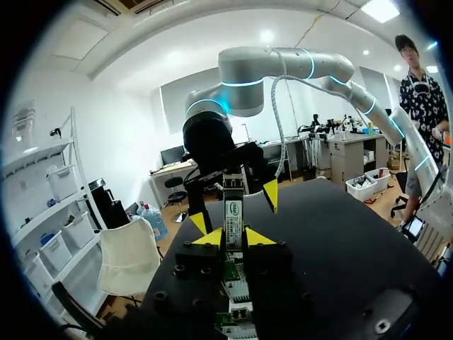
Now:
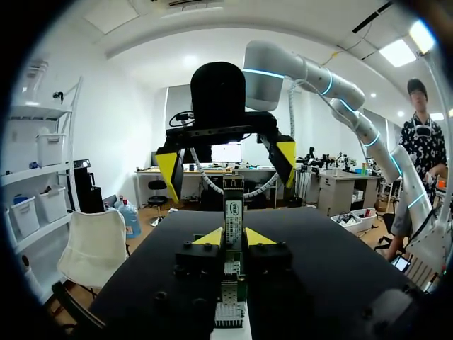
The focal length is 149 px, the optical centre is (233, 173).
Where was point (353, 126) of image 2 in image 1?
[347, 97]
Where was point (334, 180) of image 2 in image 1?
[343, 144]
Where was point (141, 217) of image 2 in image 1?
[165, 217]
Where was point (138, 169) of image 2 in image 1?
[151, 172]
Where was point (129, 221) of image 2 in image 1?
[155, 223]
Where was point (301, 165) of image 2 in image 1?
[309, 133]
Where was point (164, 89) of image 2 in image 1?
[157, 90]
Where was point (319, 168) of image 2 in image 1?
[326, 133]
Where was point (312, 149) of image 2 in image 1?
[316, 115]
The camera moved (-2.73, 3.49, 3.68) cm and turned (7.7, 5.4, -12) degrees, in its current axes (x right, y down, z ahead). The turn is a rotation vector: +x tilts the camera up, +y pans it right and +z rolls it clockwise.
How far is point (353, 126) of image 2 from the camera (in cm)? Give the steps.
In image 1: (347, 97)
Lens distortion: too large to triangulate
Depth ≈ 41.0 cm
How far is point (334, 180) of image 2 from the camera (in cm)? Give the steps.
In image 1: (343, 144)
Lens distortion: too large to triangulate
Depth ≈ 155.7 cm
